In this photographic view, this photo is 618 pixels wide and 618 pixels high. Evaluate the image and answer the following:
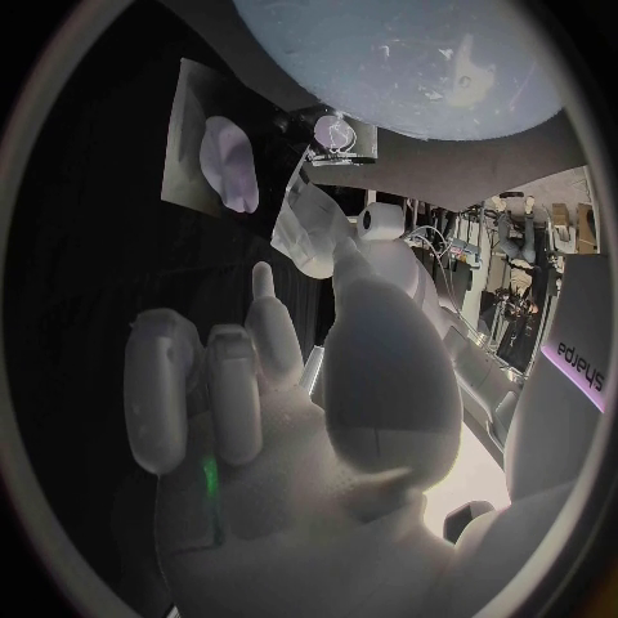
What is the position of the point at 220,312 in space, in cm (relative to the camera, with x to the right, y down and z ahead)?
(-37.3, 1.3, 72.8)

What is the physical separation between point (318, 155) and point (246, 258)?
1.986 ft

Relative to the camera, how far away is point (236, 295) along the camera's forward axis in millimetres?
824

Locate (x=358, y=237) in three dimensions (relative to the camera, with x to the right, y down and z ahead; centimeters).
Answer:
(7.4, -7.7, 22.1)

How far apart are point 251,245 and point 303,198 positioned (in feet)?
2.330

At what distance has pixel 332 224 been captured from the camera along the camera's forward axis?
0.232 m

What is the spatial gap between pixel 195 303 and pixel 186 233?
20.5cm

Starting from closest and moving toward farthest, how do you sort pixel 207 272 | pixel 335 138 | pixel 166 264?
pixel 335 138
pixel 166 264
pixel 207 272

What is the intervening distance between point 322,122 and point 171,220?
470 mm

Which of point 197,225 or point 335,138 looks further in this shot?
point 197,225

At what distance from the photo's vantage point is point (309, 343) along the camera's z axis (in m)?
3.132

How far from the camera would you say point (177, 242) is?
448mm

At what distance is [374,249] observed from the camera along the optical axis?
213 millimetres

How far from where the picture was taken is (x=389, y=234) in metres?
0.194

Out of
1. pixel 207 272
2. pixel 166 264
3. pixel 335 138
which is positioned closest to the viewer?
pixel 335 138

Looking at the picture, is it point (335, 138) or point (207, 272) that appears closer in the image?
point (335, 138)

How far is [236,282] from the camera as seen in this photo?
803 mm

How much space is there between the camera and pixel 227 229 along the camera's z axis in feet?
2.198

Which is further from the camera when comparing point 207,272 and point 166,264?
point 207,272

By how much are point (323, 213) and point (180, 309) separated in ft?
1.757

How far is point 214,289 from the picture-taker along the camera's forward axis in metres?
0.661

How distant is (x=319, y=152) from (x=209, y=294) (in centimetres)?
56.6

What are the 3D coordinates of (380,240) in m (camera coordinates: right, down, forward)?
(0.098, -0.071, 0.204)
